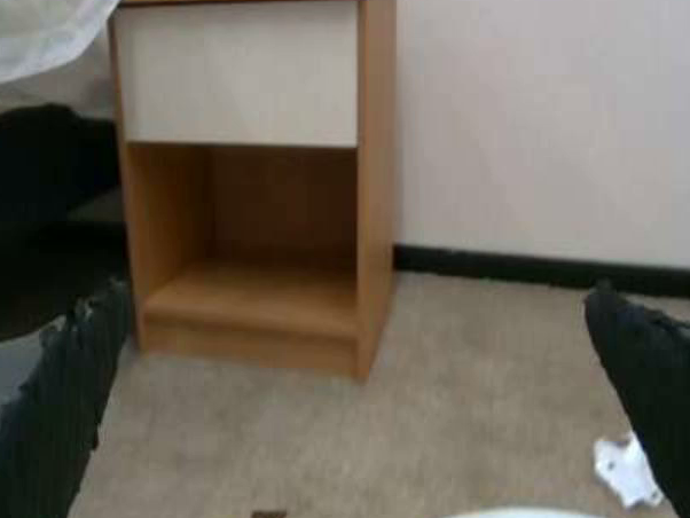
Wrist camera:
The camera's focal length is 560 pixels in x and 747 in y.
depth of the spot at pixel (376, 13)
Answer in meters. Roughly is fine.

0.79

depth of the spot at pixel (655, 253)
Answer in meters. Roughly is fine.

1.07

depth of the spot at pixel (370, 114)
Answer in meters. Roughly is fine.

0.79

